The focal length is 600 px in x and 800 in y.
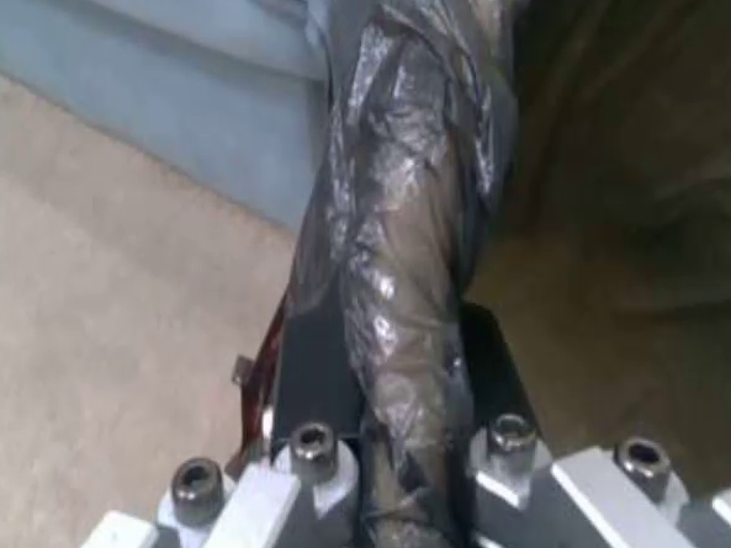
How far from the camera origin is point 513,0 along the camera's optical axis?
130 millimetres

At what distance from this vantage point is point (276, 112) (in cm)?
61.3

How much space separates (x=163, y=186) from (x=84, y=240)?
111 mm

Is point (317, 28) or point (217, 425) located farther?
point (217, 425)

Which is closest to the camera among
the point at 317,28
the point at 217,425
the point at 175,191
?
the point at 317,28

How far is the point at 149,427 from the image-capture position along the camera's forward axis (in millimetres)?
591

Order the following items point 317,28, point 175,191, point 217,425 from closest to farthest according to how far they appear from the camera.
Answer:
point 317,28
point 217,425
point 175,191

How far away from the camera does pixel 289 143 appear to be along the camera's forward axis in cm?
63.1

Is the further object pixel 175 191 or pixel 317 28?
pixel 175 191

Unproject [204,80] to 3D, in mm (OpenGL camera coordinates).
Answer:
(-177, 158, -645)

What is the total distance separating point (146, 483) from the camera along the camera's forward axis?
0.560 meters

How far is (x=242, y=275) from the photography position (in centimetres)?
69.4

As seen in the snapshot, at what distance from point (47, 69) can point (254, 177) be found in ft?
1.157

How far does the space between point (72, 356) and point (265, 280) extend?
222 mm

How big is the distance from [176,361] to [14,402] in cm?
17.2

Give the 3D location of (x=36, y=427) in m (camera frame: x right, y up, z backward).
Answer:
(-0.338, -0.119, -0.591)

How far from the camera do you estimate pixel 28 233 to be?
0.727 metres

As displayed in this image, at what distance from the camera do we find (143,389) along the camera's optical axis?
2.019ft

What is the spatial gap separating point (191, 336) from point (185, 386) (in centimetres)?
4.9

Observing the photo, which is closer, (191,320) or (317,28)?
(317,28)

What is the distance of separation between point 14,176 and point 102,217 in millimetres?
146

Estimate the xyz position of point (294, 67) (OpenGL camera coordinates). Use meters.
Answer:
(-0.066, 0.142, -0.547)

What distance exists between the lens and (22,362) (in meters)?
0.631
